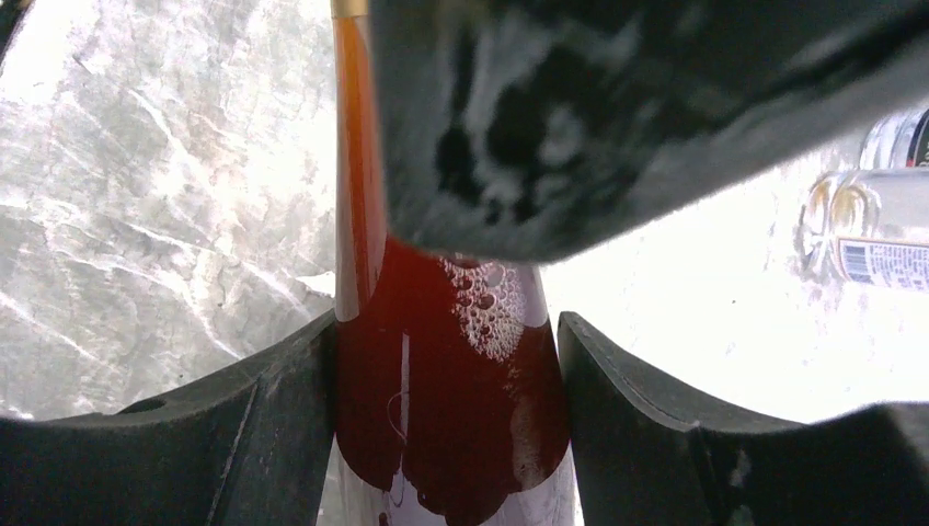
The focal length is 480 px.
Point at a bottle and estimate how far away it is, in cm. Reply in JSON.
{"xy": [862, 230], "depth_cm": 33.7}
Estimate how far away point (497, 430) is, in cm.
10.7
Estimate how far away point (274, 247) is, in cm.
18.1
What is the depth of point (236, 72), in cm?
16.7
